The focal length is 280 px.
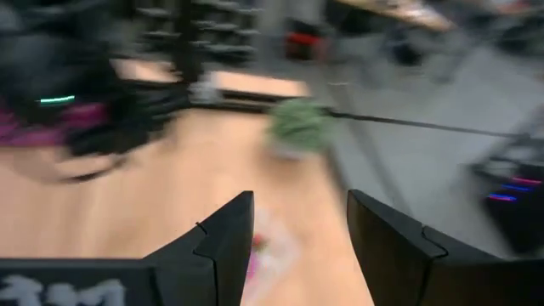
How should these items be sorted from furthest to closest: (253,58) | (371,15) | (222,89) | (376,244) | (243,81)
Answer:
(371,15), (253,58), (243,81), (222,89), (376,244)

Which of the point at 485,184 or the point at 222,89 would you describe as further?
the point at 485,184

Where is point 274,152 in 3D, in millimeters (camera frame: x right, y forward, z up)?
(2, 701, 5)

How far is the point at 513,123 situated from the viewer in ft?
11.54

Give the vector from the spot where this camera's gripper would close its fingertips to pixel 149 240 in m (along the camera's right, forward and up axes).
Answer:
(-0.225, 0.362, -0.130)

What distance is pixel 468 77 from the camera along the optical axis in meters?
4.16

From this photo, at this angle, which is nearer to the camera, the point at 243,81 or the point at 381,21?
the point at 243,81

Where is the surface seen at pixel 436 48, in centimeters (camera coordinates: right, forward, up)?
(195.8, 325.7, 126.5)

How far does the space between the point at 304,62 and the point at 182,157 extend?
2.59m

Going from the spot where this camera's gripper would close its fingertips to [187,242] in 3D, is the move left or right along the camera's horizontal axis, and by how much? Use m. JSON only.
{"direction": "left", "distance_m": 0.031}

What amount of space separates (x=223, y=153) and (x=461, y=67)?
5.02m

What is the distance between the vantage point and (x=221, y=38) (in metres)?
2.35

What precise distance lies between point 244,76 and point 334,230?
53.6 centimetres

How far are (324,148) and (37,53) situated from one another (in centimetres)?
62.9

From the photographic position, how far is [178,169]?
0.58m

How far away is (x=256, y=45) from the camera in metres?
2.83

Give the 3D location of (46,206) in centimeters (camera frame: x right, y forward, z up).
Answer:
(-38.0, 45.4, -8.7)

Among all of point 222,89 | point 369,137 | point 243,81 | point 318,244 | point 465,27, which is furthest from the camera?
point 465,27

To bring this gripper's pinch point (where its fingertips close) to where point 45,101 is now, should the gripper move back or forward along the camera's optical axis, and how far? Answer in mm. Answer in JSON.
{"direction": "forward", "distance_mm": 137}

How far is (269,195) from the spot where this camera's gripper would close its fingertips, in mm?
508

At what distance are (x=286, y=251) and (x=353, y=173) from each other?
160.0 centimetres

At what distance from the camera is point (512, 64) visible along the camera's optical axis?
4550 millimetres

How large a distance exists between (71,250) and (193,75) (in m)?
0.41

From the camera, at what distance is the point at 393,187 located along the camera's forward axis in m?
2.08

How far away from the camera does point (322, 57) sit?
10.301 ft

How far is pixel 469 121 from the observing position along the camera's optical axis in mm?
3191
